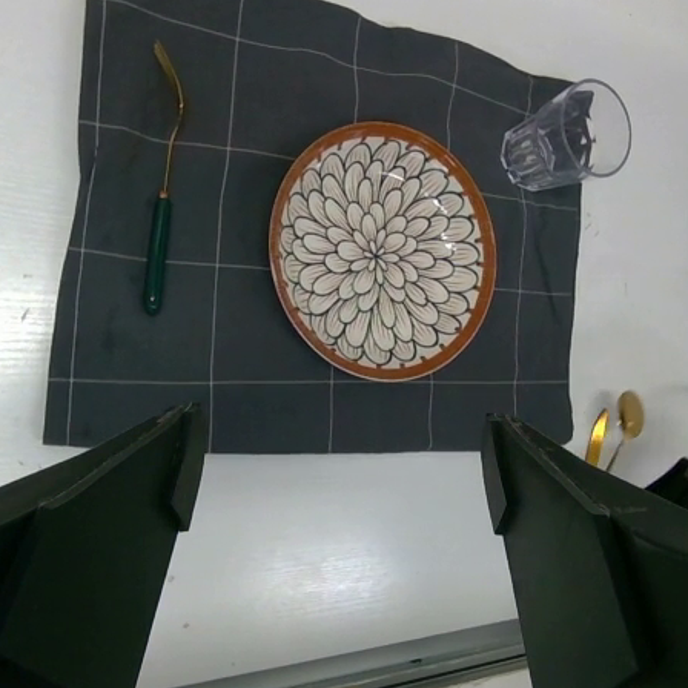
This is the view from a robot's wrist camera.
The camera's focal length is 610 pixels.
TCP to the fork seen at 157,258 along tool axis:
24.4 cm
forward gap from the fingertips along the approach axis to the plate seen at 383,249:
31.4 cm
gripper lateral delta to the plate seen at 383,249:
1.9 cm to the right
